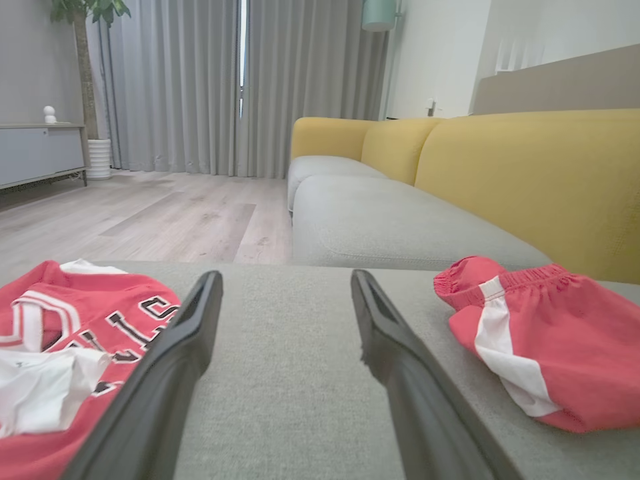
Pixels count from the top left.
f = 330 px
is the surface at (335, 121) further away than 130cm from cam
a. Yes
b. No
a

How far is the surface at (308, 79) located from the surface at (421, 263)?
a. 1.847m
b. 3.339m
b

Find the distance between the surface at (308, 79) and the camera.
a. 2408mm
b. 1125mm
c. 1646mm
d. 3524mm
d

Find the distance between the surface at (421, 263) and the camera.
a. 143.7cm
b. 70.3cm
b

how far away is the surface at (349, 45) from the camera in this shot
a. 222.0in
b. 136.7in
b

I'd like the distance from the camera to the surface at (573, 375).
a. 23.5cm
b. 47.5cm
a

